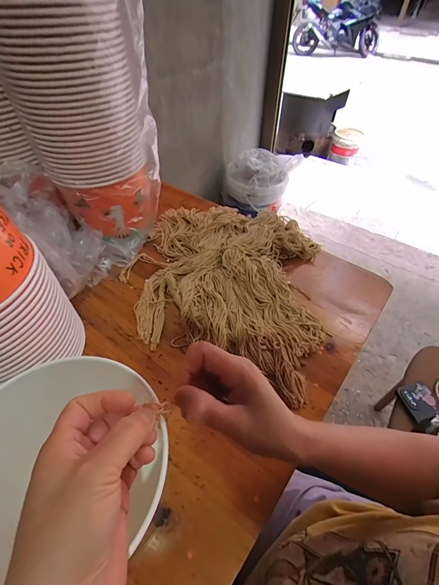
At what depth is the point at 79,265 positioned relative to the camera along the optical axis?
457 mm

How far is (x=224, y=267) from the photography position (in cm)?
46.0

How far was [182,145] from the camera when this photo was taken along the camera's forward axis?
1.215m

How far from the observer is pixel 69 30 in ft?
1.101

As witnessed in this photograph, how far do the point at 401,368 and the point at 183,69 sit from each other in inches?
54.54

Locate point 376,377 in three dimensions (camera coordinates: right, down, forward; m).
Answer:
(0.605, 0.329, 1.108)

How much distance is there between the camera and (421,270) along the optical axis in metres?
1.487

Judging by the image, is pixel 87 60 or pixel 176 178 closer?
pixel 87 60

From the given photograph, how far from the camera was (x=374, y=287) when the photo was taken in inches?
19.24

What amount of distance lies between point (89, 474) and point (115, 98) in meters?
0.447

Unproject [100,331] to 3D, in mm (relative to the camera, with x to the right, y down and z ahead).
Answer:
(-179, 58, 435)

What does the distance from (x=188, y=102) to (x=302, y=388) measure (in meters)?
1.165

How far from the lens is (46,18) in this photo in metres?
0.324

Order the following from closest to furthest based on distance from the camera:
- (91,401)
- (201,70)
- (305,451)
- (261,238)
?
(91,401), (305,451), (261,238), (201,70)

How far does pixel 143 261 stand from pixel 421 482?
1.602ft

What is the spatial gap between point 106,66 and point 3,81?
13.7 centimetres

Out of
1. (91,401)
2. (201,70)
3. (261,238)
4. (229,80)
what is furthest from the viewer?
(229,80)

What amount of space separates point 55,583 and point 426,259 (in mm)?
1862

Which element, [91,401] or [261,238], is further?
[261,238]

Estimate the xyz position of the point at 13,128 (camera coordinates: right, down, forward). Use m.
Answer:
(-0.316, -0.252, 0.442)

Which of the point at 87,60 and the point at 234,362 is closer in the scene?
the point at 234,362

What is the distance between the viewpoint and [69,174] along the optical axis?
0.443 meters

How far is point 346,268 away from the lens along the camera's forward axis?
20.23 inches
